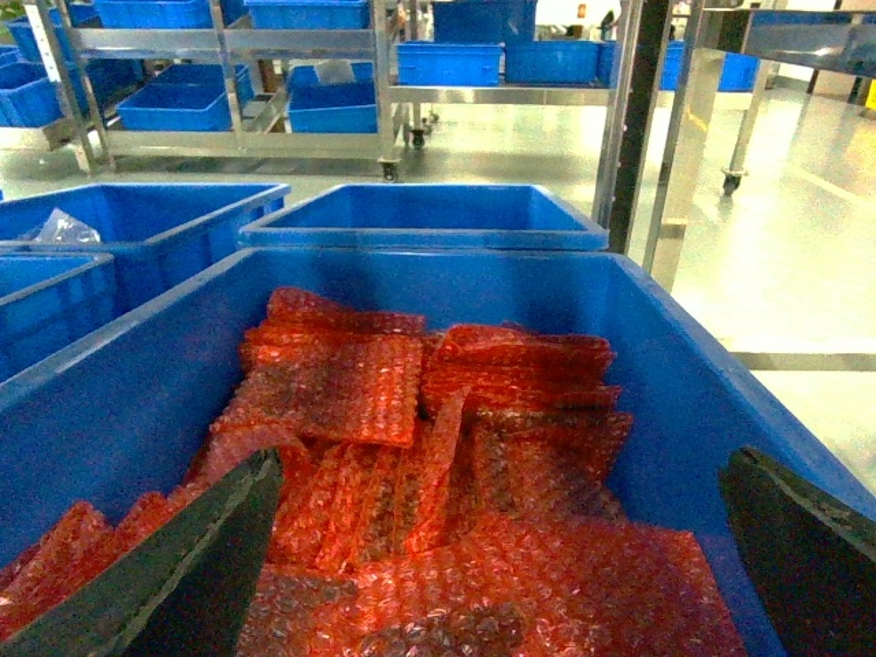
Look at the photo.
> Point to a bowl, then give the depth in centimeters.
There isn't a bowl in this view.
